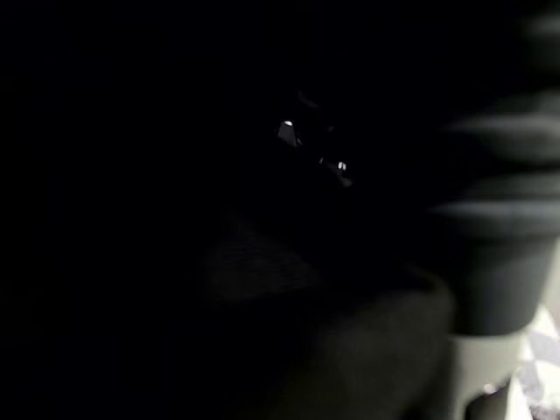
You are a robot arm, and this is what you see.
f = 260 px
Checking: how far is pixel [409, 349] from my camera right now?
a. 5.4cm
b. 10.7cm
b.
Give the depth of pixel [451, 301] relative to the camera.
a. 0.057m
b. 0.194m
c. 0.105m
c.
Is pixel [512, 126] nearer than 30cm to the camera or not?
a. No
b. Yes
b.
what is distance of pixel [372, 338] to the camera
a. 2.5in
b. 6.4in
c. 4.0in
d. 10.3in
c.
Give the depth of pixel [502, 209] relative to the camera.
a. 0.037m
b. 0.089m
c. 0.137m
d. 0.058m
b.
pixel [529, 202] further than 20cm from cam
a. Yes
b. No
b.
